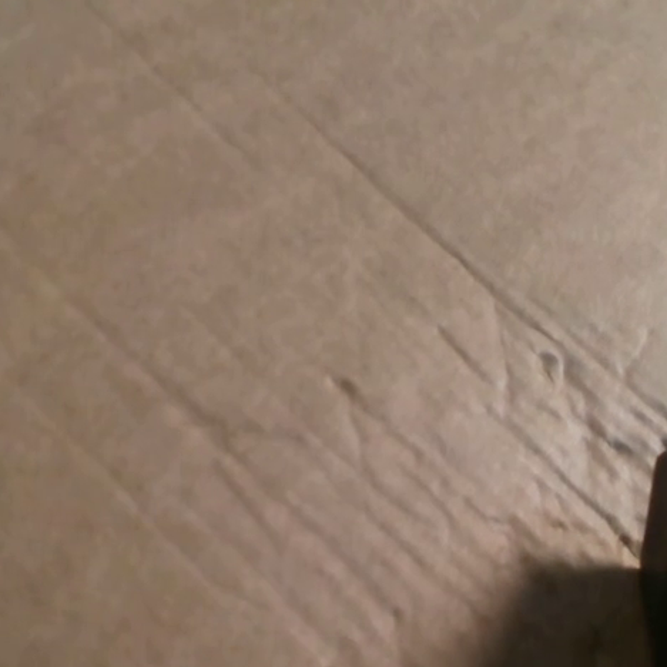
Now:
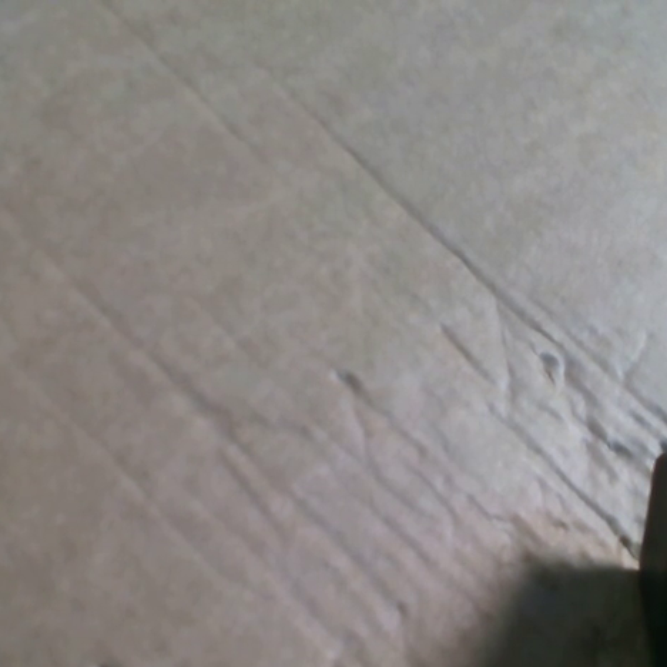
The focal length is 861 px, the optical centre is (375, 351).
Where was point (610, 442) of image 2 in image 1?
[611, 440]
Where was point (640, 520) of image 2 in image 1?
[641, 518]
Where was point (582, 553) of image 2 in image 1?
[581, 553]
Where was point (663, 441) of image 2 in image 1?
[665, 437]
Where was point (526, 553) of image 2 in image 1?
[524, 554]
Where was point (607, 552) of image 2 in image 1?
[607, 551]
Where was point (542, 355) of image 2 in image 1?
[541, 354]
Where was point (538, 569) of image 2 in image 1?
[535, 570]
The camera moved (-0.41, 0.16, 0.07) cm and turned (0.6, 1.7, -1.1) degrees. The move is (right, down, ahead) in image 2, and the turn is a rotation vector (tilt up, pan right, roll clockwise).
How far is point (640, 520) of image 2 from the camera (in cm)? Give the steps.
In image 1: (641, 518)
Lens distortion: small
Corrected for the turn = (641, 518) rotated by (-0.6, -1.7, 1.1) degrees = (610, 531)
Disparity in x = 610 - 640 = -30 px
Pixels from centre = 610 - 375 = 235 px
Depth = (focal length * move right - pixels from centre * move ahead) / disparity = (861 * (-0.41) - 235 * 0.07) / (-30) = (-353.01 - 16.45) / (-30) = -369.46 / (-30) = 12.3 cm
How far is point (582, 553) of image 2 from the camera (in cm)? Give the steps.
In image 1: (581, 553)
Lens distortion: small
Corrected for the turn = (581, 553) rotated by (-0.6, -1.7, 1.1) degrees = (551, 565)
Disparity in x = 551 - 582 = -31 px
Pixels from centre = 551 - 375 = 176 px
Depth = (focal length * move right - pixels from centre * move ahead) / disparity = (861 * (-0.41) - 176 * 0.07) / (-31) = (-353.01 - 12.32) / (-31) = -365.33 / (-31) = 11.8 cm
